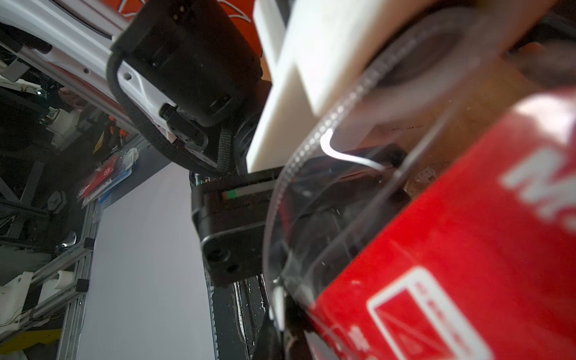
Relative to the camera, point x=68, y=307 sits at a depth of 576 mm.
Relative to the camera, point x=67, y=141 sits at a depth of 1064 mm.
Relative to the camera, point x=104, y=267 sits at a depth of 577 mm.
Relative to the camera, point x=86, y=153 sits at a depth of 881 mm.
